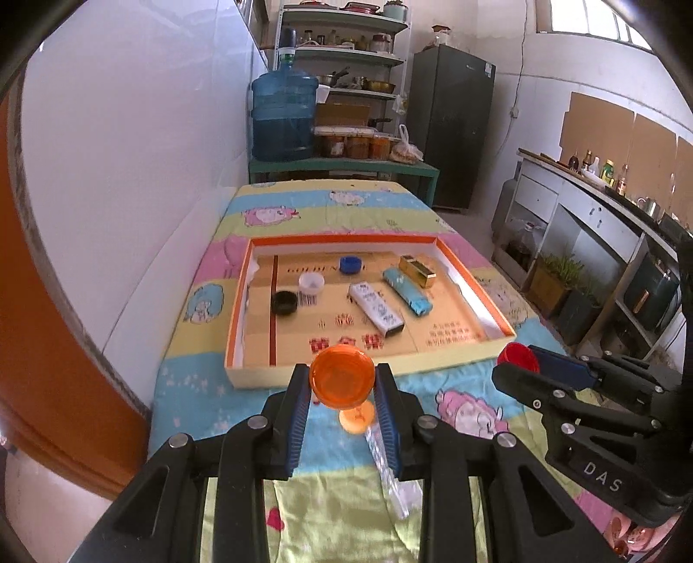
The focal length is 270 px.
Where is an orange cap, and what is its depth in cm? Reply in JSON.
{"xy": [342, 374], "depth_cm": 11.9}
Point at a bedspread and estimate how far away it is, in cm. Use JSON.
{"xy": [335, 487], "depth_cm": 16.3}
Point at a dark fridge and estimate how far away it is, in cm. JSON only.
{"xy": [451, 92], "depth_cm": 142.5}
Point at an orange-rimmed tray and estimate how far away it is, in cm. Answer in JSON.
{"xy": [465, 329], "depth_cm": 30.0}
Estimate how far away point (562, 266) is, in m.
1.05
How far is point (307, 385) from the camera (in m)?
0.11
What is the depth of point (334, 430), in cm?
20.0
